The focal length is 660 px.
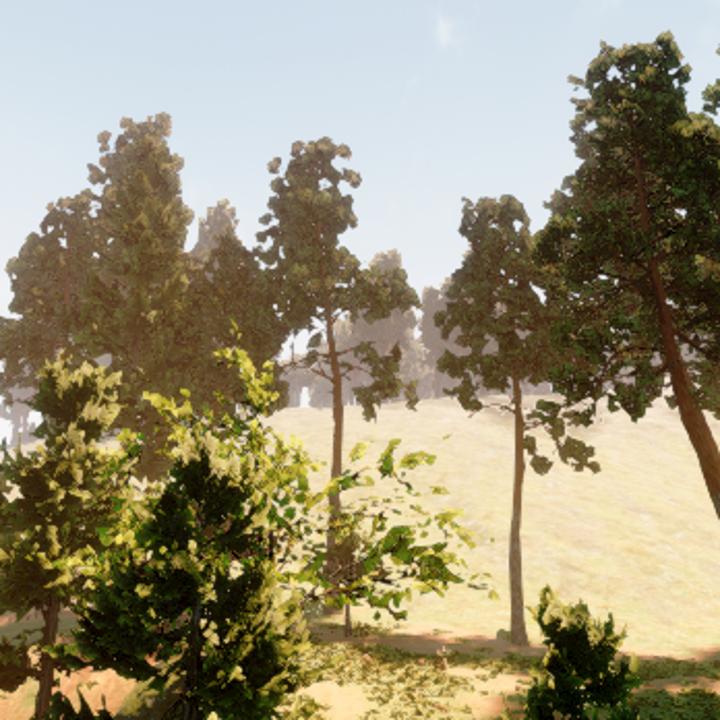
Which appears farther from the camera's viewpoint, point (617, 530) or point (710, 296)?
point (617, 530)

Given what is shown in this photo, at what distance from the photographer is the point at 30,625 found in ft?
126

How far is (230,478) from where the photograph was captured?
1155 centimetres

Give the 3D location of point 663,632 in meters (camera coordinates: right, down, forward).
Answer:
(15.47, 13.68, 38.77)

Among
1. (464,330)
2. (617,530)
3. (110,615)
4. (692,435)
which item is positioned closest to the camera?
(110,615)

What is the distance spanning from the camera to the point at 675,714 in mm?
21288

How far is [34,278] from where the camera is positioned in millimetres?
47447

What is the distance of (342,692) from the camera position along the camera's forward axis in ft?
79.7

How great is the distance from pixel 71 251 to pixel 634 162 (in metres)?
42.2

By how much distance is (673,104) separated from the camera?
24.9m

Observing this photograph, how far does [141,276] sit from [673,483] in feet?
196

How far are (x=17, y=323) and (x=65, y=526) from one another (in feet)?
91.2

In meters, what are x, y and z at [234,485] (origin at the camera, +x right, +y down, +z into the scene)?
(-2.13, 1.98, 11.20)

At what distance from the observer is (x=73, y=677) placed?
27820 millimetres

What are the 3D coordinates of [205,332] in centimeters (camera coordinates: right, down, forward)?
(-1043, -209, 4351)

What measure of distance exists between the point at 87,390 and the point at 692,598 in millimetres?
38003

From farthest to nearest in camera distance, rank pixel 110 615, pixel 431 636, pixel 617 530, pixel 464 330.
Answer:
1. pixel 617 530
2. pixel 464 330
3. pixel 431 636
4. pixel 110 615

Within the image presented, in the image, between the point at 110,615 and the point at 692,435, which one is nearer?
the point at 110,615

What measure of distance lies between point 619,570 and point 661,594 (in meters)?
3.76

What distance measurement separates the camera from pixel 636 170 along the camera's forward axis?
2678 cm

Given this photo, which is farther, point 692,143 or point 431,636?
point 431,636

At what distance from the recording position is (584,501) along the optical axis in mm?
63706

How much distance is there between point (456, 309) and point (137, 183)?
80.7 feet
